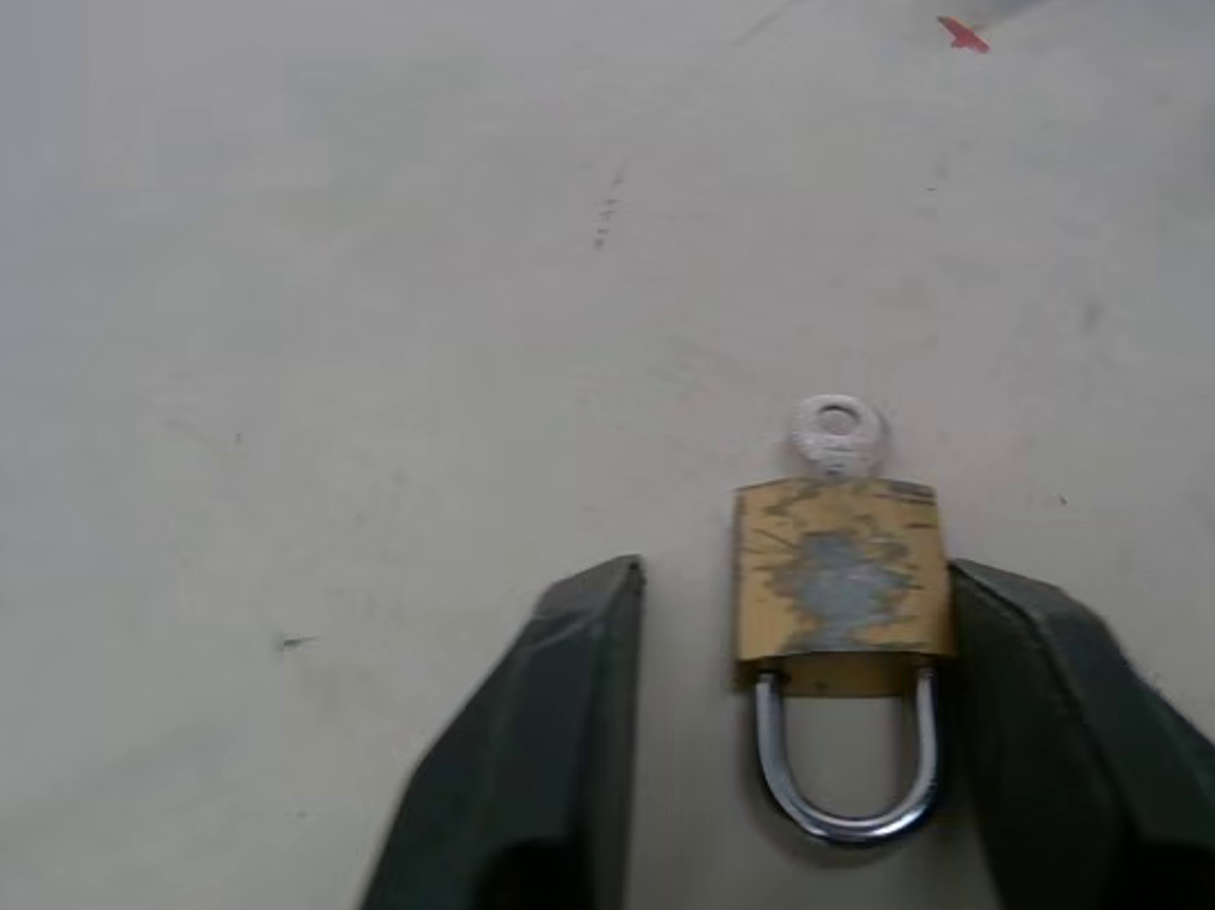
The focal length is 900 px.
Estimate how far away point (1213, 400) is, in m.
0.125
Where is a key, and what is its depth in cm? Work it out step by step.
Position in the image: (836, 432)
Endpoints: (791, 435), (886, 435)
Size in the image = 886 - 791 = 95 px
Physical size: about 1.3 cm
Distance from the camera = focal length * physical size / size in the image = 900 * 1.3 / 95 = 12.3 cm
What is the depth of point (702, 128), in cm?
16.1
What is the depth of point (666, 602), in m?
0.103
